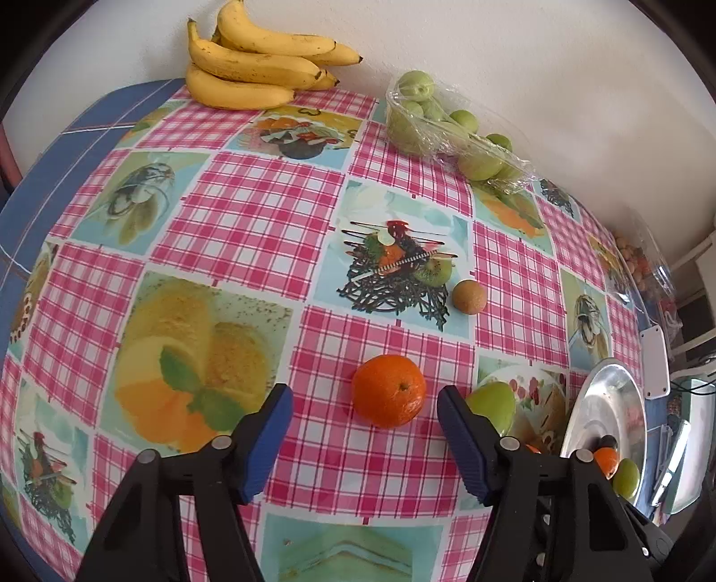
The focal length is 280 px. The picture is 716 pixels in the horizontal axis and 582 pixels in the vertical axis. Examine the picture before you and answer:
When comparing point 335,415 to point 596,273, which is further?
point 596,273

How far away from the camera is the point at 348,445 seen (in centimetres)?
14.7

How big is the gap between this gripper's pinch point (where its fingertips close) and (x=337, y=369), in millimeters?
35

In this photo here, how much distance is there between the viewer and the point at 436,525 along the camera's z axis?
0.453 ft

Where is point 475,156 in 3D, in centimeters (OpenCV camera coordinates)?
(11.3, -15.9, 22.6)

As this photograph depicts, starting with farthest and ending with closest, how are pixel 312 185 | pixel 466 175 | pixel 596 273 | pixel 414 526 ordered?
pixel 596 273, pixel 466 175, pixel 312 185, pixel 414 526

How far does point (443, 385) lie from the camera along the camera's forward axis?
0.574 ft

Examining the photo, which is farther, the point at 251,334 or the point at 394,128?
the point at 394,128

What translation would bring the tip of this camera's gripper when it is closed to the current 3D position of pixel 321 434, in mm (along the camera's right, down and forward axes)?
(-23, 33, 16)

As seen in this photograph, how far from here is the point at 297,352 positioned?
16.0 cm

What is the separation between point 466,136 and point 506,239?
109mm

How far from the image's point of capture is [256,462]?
68 millimetres

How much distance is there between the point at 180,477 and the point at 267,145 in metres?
0.262

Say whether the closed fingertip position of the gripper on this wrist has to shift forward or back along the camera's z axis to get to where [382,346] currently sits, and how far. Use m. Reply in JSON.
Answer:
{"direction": "forward", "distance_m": 0.043}

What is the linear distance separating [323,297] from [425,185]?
15.3 cm

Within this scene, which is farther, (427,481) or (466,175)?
(466,175)

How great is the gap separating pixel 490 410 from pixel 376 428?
6.9cm

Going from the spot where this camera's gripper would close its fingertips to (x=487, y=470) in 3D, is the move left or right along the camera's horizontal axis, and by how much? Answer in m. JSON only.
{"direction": "right", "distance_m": 0.038}

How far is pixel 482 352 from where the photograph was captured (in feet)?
0.623

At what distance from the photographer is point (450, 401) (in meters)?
0.102

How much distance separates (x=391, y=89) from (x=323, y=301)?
0.752ft

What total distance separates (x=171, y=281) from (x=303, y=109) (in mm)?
249

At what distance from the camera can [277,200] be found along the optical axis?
0.632 ft

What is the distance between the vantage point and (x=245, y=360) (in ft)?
0.491

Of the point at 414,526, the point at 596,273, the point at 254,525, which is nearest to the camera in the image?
the point at 254,525

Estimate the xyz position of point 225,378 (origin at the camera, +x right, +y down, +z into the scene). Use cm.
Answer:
(-8.0, 3.7, 14.3)

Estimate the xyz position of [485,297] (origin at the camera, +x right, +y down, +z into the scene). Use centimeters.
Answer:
(9.0, -1.3, 18.7)
